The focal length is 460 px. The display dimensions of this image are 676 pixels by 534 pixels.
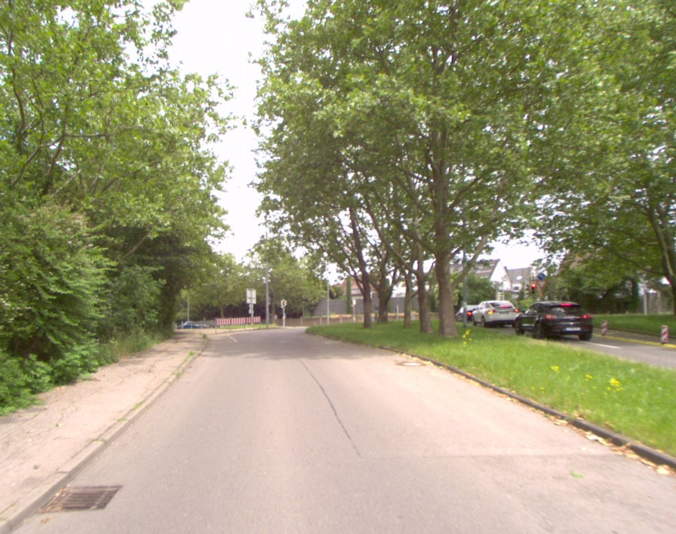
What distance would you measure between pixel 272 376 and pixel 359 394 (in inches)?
115

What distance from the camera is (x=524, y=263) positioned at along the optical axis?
64988mm

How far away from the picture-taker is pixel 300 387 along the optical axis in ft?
29.6

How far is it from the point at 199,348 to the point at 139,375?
8611mm

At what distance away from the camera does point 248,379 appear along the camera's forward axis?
1013cm

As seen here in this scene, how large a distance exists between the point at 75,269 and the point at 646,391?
33.5 ft

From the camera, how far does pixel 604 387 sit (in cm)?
817

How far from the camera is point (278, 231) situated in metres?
27.8

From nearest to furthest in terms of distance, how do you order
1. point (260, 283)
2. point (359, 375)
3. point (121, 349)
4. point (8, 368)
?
point (8, 368)
point (359, 375)
point (121, 349)
point (260, 283)

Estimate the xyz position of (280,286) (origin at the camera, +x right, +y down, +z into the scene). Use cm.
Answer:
(-962, 309, 7136)

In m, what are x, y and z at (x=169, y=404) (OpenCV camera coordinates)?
(-3.06, 2.45, 7.66)

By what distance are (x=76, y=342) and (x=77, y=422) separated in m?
3.48

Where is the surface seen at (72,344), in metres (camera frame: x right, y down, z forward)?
(-5.70, 1.63, 8.97)

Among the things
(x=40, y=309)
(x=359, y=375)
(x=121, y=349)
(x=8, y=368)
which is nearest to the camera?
(x=8, y=368)

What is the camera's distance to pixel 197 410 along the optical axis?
716 centimetres

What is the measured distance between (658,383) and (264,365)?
861 cm

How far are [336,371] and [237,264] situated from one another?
202 ft

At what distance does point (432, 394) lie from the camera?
8.28 metres

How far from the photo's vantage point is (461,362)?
425 inches

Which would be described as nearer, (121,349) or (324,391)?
(324,391)

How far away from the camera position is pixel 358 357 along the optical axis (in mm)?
14243
